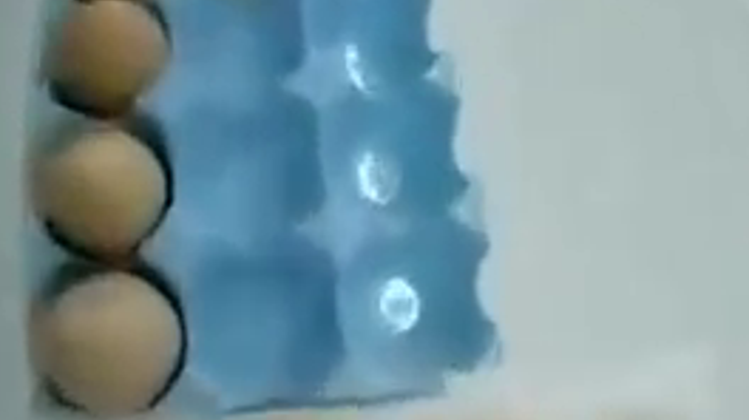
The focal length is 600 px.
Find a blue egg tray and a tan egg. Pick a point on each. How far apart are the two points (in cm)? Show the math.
Blue egg tray: pixel (316, 251), depth ~ 17.7 cm
Tan egg: pixel (106, 336), depth ~ 15.0 cm
Gap across the image ~ 6.0 cm
Depth gap = 17.7 - 15.0 = 2.7 cm
Straight-line distance = sqrt(gap across the image**2 + depth gap**2) = sqrt(6.0**2 + 2.7**2) = 6.6 cm
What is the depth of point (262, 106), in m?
0.195
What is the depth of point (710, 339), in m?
0.205
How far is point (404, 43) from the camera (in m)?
0.211
